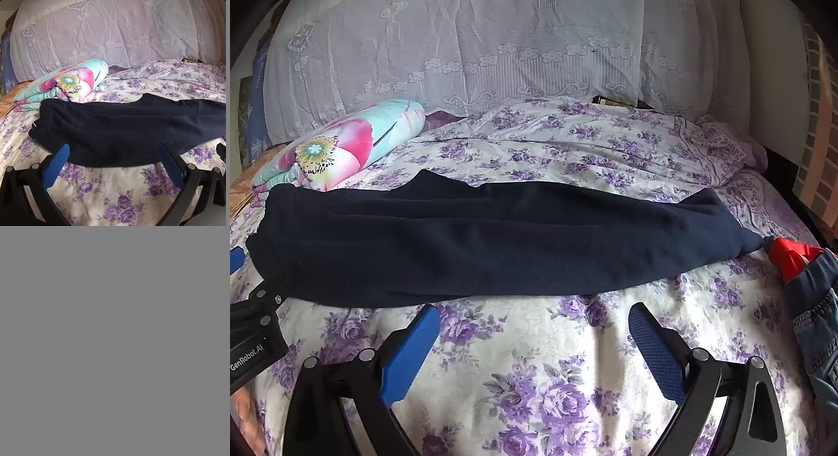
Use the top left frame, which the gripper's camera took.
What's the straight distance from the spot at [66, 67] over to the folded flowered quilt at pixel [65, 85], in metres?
0.275 m.
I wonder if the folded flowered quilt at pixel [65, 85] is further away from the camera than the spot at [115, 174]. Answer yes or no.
Yes.
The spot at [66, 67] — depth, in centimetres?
49.0 cm.
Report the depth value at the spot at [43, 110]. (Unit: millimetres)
235 mm.
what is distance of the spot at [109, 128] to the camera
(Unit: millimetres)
210 mm.
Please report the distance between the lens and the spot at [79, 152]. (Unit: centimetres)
16.3 cm.
